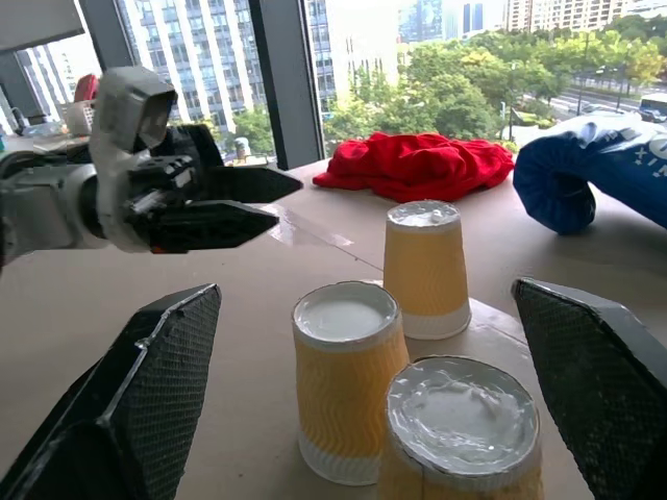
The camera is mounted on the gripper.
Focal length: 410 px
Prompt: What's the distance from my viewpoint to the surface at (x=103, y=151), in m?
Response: Approximately 0.243 meters.

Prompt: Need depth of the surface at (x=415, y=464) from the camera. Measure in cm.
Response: Somewhere near 13.3 centimeters.

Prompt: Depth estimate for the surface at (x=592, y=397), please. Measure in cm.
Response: Somewhere near 7.1 centimeters.

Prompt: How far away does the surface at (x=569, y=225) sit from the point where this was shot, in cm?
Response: Roughly 41.6 centimeters.

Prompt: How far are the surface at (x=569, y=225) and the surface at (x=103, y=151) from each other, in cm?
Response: Around 41.8 centimeters, point to point.

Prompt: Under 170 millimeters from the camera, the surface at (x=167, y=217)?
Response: No.

